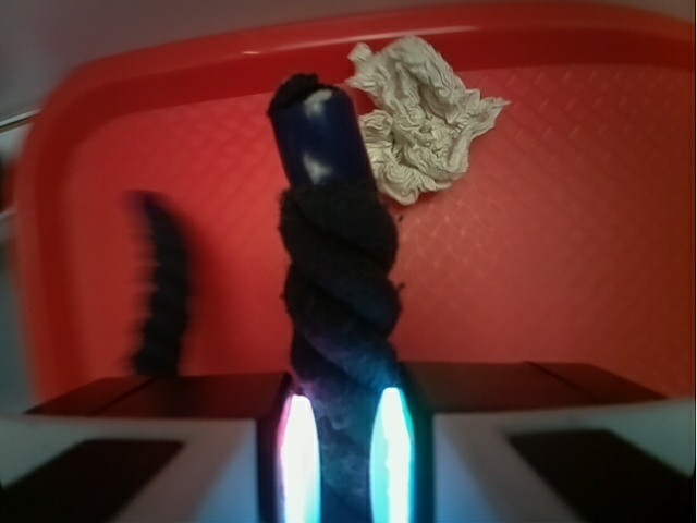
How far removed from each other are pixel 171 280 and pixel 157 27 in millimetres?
103

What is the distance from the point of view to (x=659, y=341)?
0.471 feet

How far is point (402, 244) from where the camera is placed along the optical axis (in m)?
0.151

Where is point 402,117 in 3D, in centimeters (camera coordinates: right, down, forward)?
(2.5, -5.3, 12.6)

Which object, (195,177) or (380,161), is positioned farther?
(195,177)

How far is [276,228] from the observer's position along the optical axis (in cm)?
15.6

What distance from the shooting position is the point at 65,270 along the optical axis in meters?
0.164

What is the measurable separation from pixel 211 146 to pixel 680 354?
22.7 centimetres

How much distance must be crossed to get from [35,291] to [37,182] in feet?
0.168

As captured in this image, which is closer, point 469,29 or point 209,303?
point 469,29

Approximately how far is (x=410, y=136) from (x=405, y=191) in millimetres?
19

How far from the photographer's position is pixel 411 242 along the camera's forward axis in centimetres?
15.1

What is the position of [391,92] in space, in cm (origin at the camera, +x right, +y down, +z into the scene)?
(2.1, -6.2, 12.5)

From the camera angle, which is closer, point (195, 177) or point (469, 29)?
point (469, 29)

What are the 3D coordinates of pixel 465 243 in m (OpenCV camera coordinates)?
(0.056, -0.010, 0.148)

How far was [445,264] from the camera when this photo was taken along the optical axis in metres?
0.150

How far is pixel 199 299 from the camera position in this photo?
0.161 metres

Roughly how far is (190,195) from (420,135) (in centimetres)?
10.1

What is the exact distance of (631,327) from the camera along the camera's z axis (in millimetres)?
144

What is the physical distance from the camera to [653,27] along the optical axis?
12.4cm

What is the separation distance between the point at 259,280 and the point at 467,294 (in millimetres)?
89
